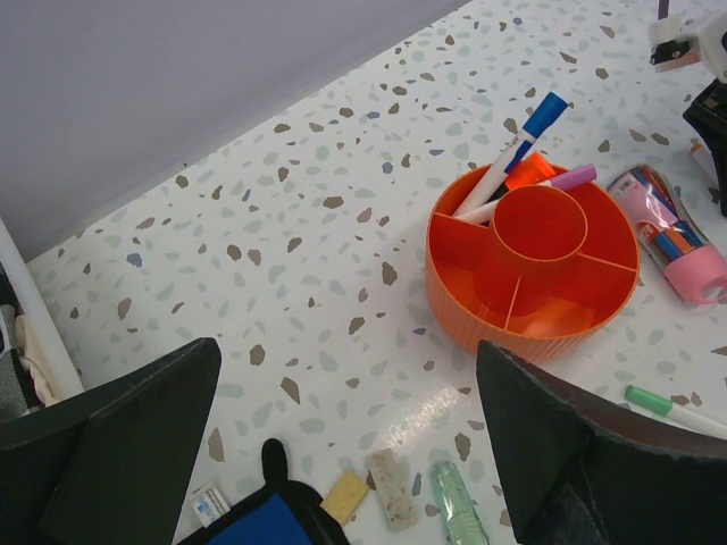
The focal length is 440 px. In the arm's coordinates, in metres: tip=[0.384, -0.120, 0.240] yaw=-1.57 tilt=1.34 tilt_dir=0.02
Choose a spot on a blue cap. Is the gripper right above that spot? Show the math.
Blue cap: at (553, 105)
Where the gripper would land: (387, 445)
Offset right in the image: about 0.133 m
Offset up in the image: about 0.207 m
Image right, in the arm's axes = (cos(yaw), sin(yaw)) = (cos(-1.57), sin(-1.57)) = (0.001, -1.000)
Image up, in the arm's axes = (-sin(yaw), cos(yaw)) = (1.000, 0.001)
Move = offset right * image right + offset up * image up = 0.133 * (0.001, -1.000) + 0.207 * (1.000, 0.001) = (0.207, -0.133) m
New position = tip + move = (0.384, -0.120) + (0.207, -0.133) = (0.591, -0.253) m
Distance to move = sqrt(0.207^2 + (-0.133)^2) = 0.246 m
Lined up (within 0.02 m)? 0.246 >= 0.02, so no
